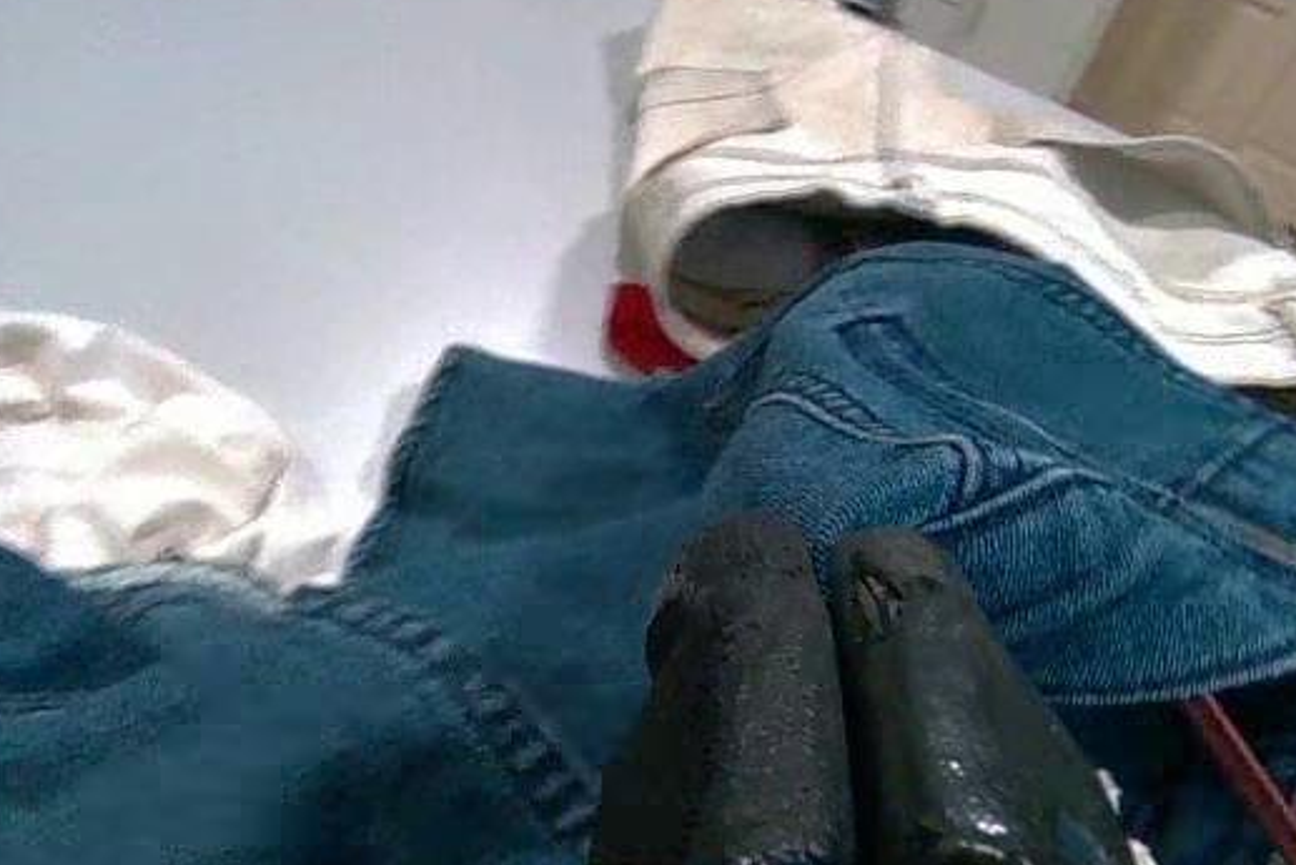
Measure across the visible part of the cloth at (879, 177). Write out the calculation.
Actual span ≈ 31.0 cm
Edge pixels: (633, 160), (1263, 204)
Span in pixels = √((1263 - 633)² + (204 - 160)²) = 632 px
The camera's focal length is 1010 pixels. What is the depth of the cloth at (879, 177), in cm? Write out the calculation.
Depth = focal length × actual span / span in pixels = 1010 × 31.0 / 632 = 49.5 cm
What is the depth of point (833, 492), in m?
0.13
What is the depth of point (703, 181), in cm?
39.3
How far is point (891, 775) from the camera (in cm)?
6.2
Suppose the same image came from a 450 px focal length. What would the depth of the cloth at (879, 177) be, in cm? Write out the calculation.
Depth = focal length × actual span / span in pixels = 450 × 31.0 / 632 = 22.1 cm
